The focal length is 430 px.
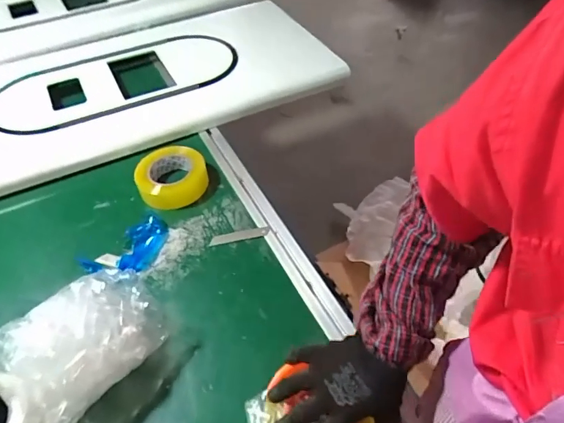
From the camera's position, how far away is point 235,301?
0.663 metres

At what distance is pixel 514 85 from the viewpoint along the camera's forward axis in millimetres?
209

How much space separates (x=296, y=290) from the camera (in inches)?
26.54

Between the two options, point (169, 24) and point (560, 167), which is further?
point (169, 24)

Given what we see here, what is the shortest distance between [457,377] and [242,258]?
380 mm

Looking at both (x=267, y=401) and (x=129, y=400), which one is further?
(x=129, y=400)

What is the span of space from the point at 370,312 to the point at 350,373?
0.223 ft

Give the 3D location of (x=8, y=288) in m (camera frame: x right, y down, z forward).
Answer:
(-0.439, 0.123, 0.694)

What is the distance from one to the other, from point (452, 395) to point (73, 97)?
98.3cm

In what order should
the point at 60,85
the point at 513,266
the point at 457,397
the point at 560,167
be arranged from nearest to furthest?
the point at 560,167 < the point at 513,266 < the point at 457,397 < the point at 60,85

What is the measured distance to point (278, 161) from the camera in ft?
7.161

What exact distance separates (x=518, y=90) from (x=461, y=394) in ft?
1.073

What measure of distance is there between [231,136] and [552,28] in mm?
1858

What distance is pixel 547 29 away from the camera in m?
0.203

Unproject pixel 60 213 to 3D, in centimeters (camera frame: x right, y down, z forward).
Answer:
(-39.6, 0.4, 77.5)

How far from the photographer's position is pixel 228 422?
21.63 inches

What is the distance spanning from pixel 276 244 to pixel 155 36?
0.698 m

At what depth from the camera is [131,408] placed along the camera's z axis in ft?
2.018

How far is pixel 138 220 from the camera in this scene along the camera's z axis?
777mm

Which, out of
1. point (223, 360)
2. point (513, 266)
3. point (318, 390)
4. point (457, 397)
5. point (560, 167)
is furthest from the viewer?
point (223, 360)

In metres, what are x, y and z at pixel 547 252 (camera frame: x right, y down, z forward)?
(0.138, 0.021, 0.225)

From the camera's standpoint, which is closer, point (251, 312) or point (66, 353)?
point (66, 353)

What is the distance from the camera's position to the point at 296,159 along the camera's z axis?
223.7 cm
